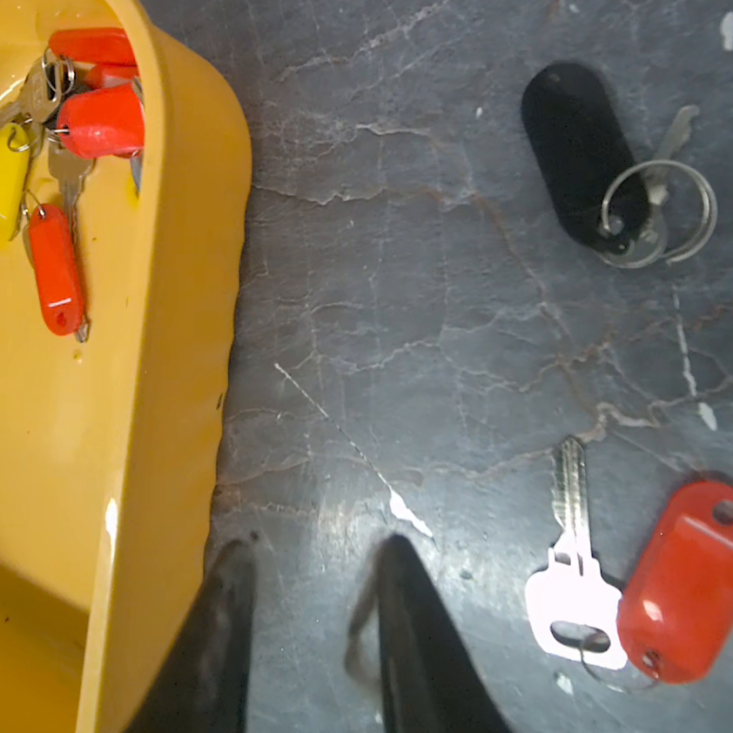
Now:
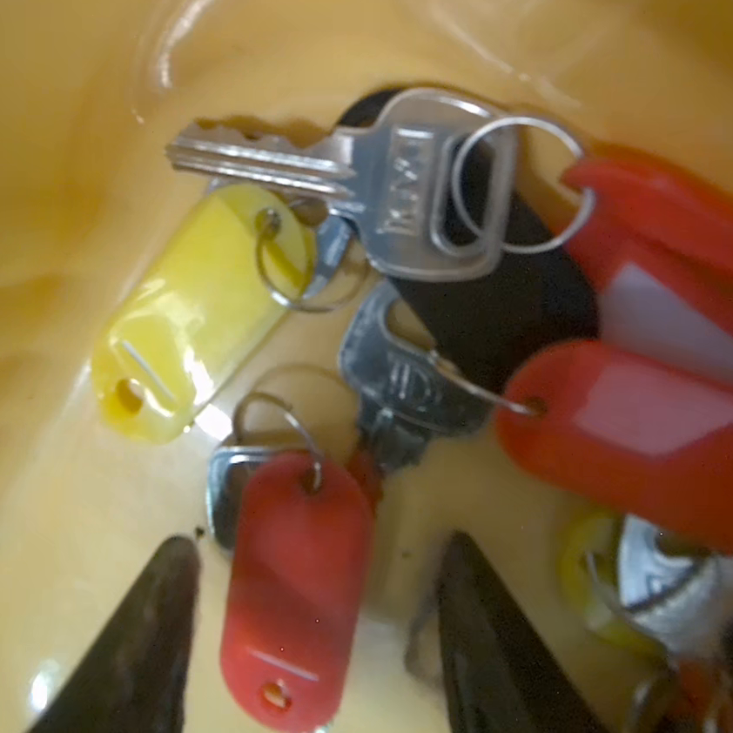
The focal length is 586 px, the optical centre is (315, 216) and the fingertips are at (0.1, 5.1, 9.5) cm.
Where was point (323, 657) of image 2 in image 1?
[71, 289]
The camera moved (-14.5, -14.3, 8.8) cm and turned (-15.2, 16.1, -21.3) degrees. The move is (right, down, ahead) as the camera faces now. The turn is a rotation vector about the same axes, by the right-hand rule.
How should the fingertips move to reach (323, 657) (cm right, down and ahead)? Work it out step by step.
Match in image 1: (71, 289)
Lens distortion: small
Without the rotation = (71, 289) rotated by (15.2, -16.1, 21.3) degrees = (-142, -15)
Shift in y = -15 - 657 = -672 px
Pixels from centre = -15 - 216 = -231 px
Depth = (focal length · move down - pixels from centre · move ahead) / shift = (586 · (-14.3) - (-231) · 8.8) / (-672) = (-8379.8 - (-2032.8)) / (-672) = -6347 / (-672) = 9.4 cm
Right of the camera ≈ 0.1 cm
Down from the camera ≈ 6.6 cm
Offset = (right, down, depth) - fingertips = (0.1, 6.6, 9.4) - (0.1, 5.1, 9.5) = (0.0, 1.5, -0.1) cm
If I closed now, would that point be between the fingertips? maybe
